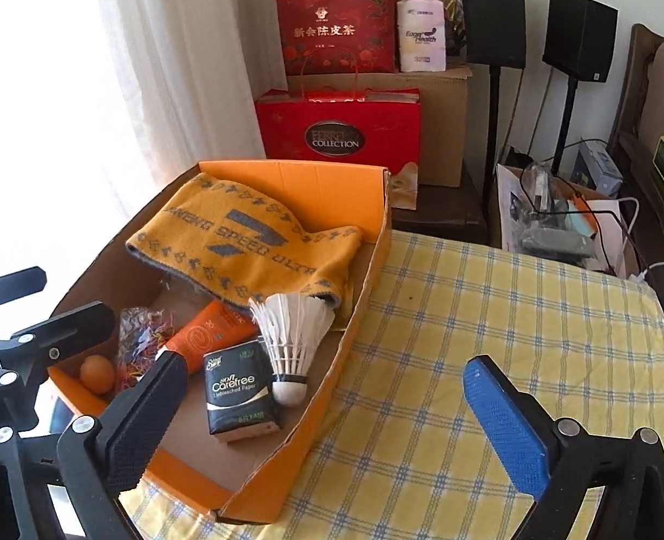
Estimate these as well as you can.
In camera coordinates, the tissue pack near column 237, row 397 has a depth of 229 millimeters.
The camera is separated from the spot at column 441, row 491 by 191 millimeters.
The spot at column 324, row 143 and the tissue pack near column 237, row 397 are 517 millimeters apart.
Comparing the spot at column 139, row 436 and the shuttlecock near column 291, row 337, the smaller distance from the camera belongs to the spot at column 139, row 436.
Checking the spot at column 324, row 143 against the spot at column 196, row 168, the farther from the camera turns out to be the spot at column 324, row 143.
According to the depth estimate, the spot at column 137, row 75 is 275 millimeters from the camera.
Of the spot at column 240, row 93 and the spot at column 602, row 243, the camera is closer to the spot at column 240, row 93.
